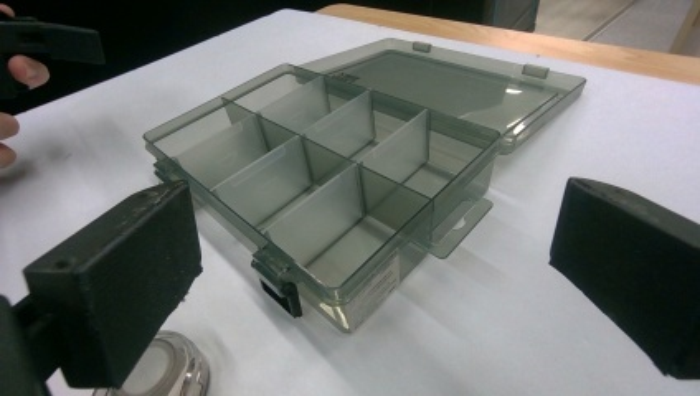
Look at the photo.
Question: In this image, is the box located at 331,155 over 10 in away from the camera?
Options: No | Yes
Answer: No

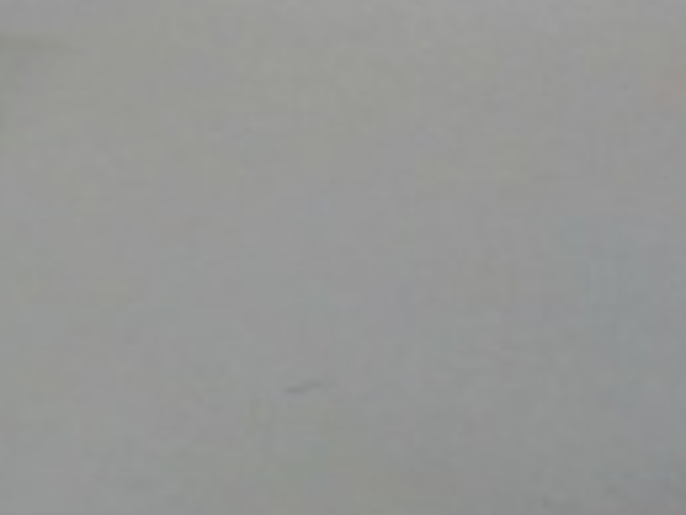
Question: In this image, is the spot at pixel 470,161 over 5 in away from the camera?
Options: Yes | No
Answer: Yes

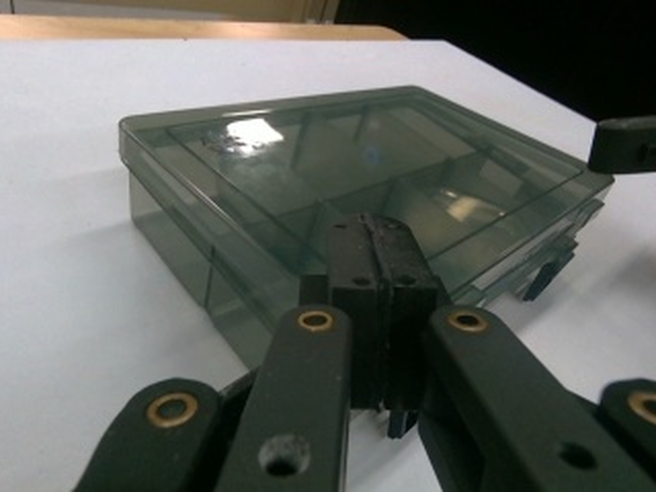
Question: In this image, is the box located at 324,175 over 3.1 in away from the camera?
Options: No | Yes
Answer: Yes

